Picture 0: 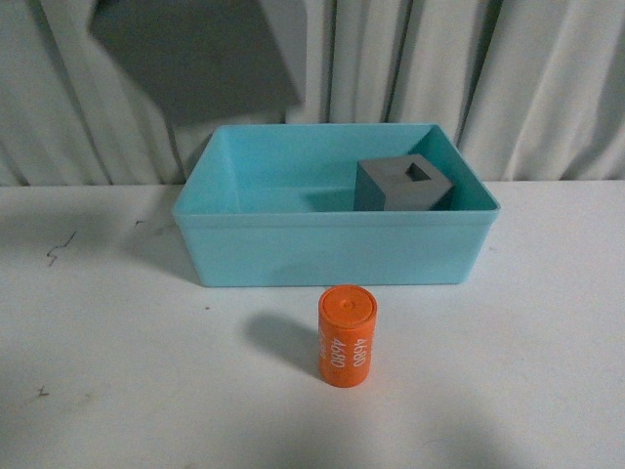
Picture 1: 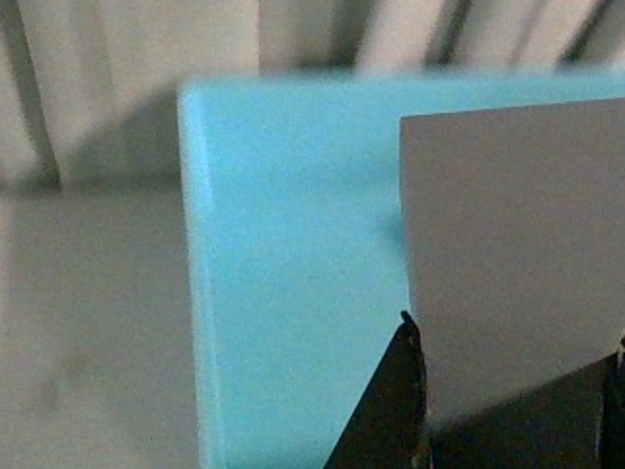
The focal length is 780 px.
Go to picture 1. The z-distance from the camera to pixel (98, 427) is forty-one centimetres.
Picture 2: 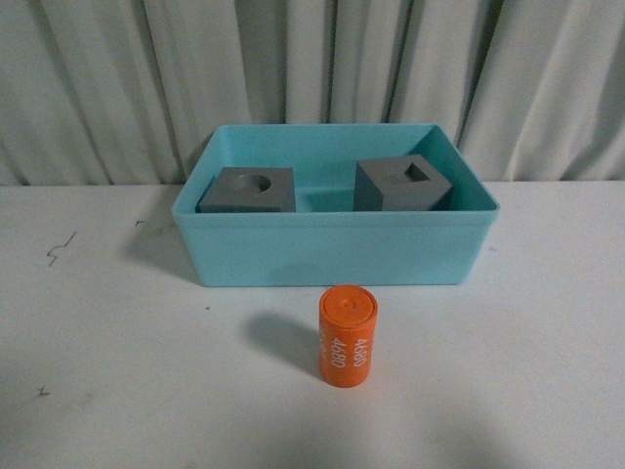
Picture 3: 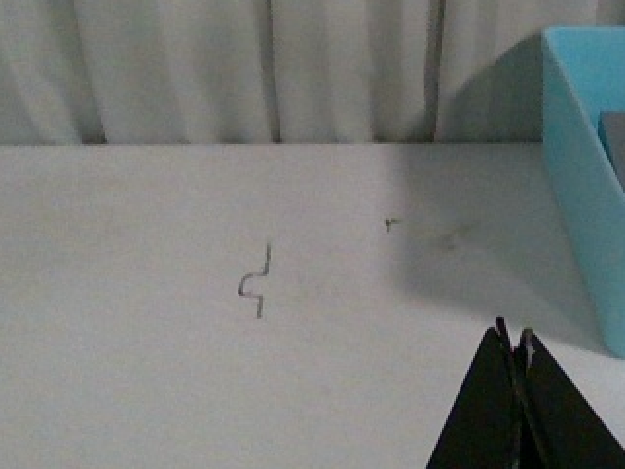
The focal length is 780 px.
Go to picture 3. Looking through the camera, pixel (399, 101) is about sixty centimetres away.
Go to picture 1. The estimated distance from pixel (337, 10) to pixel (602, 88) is eighteen centimetres.
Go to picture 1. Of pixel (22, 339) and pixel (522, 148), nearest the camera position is pixel (522, 148).
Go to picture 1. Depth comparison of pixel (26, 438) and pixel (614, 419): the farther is pixel (26, 438).
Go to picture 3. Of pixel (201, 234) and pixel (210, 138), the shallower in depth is pixel (201, 234).
